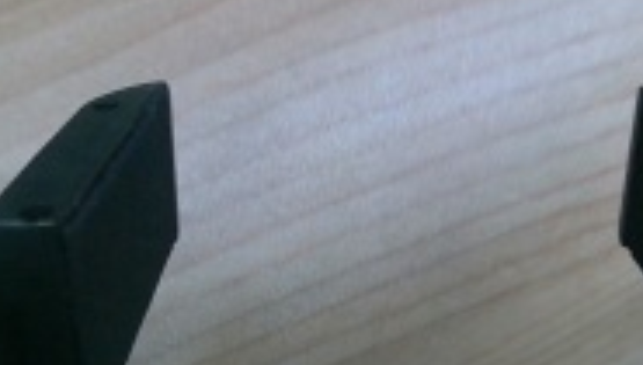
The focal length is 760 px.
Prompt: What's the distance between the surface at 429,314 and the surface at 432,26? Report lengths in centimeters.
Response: 6 cm

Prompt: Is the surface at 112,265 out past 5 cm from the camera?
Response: yes

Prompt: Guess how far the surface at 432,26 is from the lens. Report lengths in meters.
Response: 0.15 m

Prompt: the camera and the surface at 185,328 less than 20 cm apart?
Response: yes

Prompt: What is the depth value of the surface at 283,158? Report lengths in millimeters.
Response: 139 mm

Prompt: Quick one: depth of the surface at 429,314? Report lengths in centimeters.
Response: 13 cm

